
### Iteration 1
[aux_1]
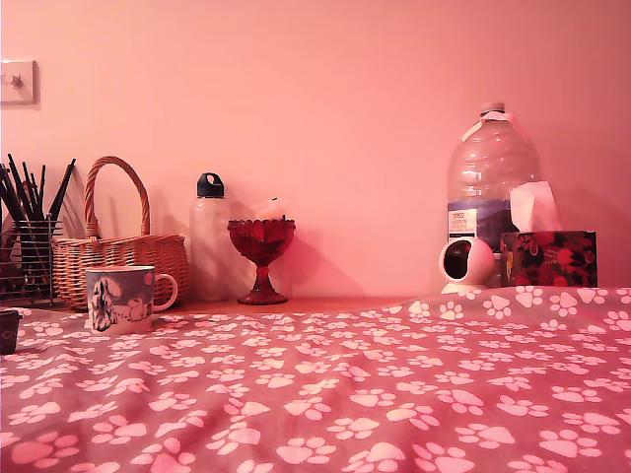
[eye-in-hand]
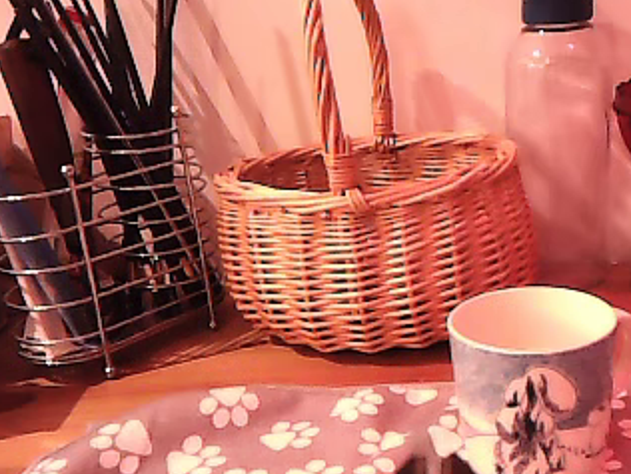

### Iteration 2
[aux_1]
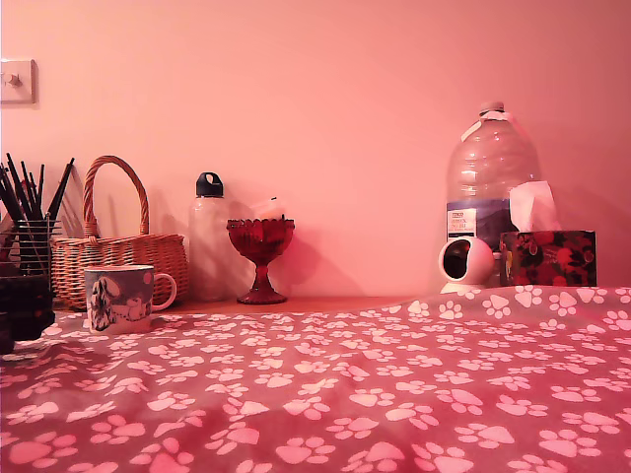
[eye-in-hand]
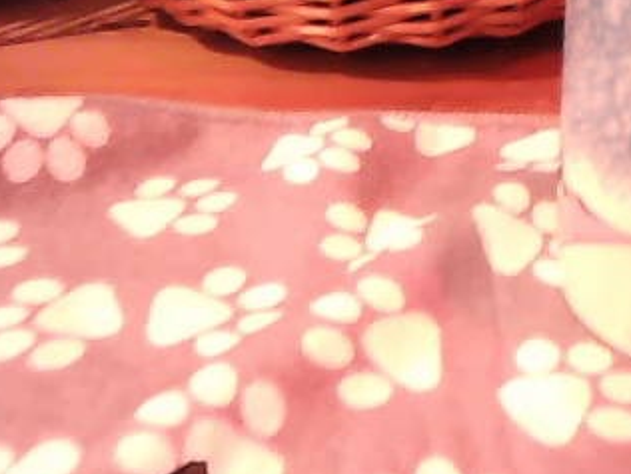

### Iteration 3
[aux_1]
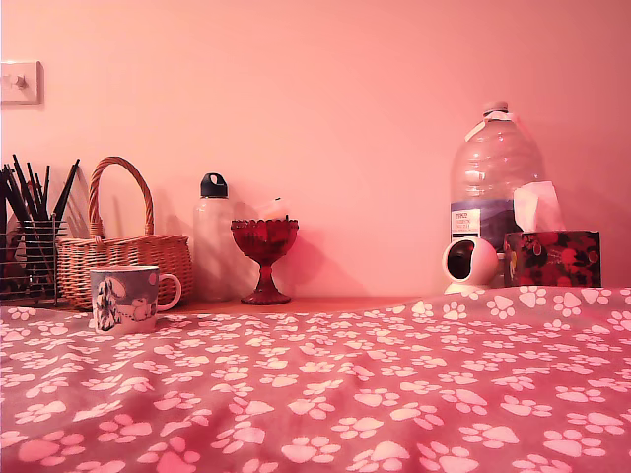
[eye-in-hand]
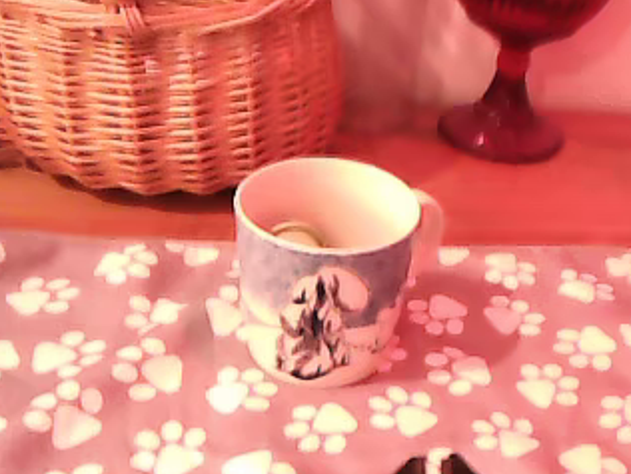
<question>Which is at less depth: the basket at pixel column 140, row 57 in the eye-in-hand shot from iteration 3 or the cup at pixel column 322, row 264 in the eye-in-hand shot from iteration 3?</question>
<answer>That's the cup.</answer>
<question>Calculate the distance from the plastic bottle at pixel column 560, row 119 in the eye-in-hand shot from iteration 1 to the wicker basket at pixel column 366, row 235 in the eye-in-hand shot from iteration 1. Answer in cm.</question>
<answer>Approximately 18.5 cm.</answer>
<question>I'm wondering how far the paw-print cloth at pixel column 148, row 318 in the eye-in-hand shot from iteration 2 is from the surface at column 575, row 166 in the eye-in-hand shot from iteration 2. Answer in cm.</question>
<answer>Roughly 10.1 cm in a straight line.</answer>
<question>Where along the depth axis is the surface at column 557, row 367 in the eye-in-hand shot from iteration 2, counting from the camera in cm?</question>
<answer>18.8 cm.</answer>
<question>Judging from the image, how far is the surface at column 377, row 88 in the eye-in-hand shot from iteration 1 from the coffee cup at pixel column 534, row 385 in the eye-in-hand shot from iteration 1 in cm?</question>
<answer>32.5 cm</answer>
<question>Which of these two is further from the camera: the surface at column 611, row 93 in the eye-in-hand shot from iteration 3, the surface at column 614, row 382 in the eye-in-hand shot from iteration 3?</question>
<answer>The surface at column 611, row 93 in the eye-in-hand shot from iteration 3 sits farther back.</answer>
